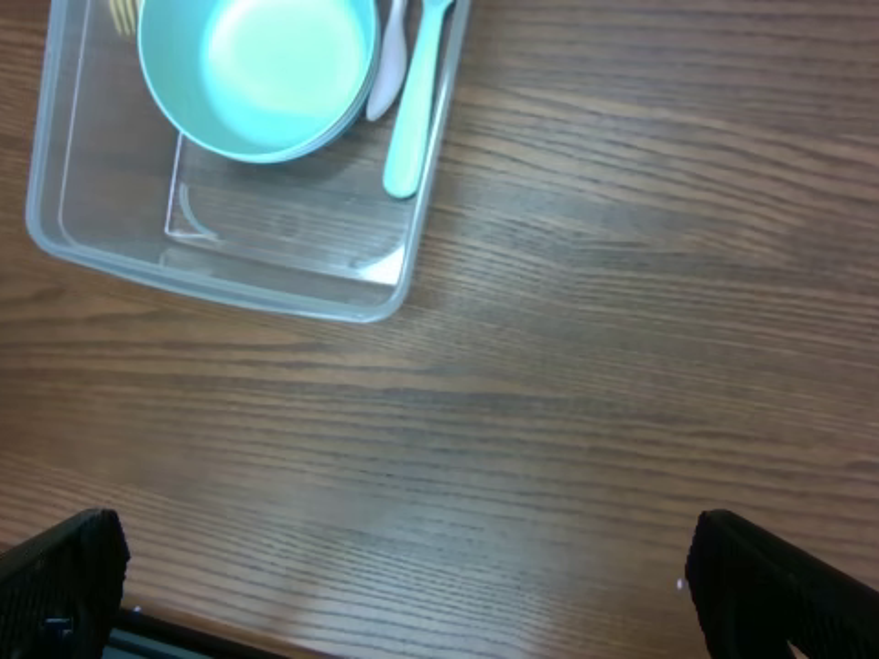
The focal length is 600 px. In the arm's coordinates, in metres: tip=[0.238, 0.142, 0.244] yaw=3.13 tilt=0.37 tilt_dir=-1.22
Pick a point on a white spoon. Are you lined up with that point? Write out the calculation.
White spoon: pixel (392, 61)
Spot straight below the gripper: (459, 351)
Error right in the picture: about -0.039 m
Error up in the picture: about 0.163 m
Picture right, in the arm's axes = (cos(yaw), sin(yaw)) = (cos(3.13), sin(3.13)) = (-1.000, 0.012)
Picture up, in the arm's axes = (-sin(yaw), cos(yaw)) = (-0.012, -1.000)
Move = error right * picture right + error up * picture up = -0.039 * (-1.000, 0.012) + 0.163 * (-0.012, -1.000) = (0.037, -0.163) m
Goal = tip + move = (0.238, 0.142) + (0.037, -0.163) = (0.275, -0.021) m
Length of the move = sqrt(0.037^2 + (-0.163)^2) = 0.167 m
Lined up (within 0.02 m)? 0.167 >= 0.02, so no
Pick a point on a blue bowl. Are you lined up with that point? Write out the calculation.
Blue bowl: pixel (259, 64)
Spot straight below the gripper: (459, 351)
Error right in the picture: about -0.115 m
Error up in the picture: about 0.163 m
Picture right, in the arm's axes = (cos(yaw), sin(yaw)) = (cos(3.13), sin(3.13)) = (-1.000, 0.012)
Picture up, in the arm's axes = (-sin(yaw), cos(yaw)) = (-0.012, -1.000)
Move = error right * picture right + error up * picture up = -0.115 * (-1.000, 0.012) + 0.163 * (-0.012, -1.000) = (0.113, -0.164) m
Goal = tip + move = (0.238, 0.142) + (0.113, -0.164) = (0.351, -0.022) m
Length of the move = sqrt(0.113^2 + (-0.164)^2) = 0.199 m
Lined up (within 0.02 m)? 0.199 >= 0.02, so no
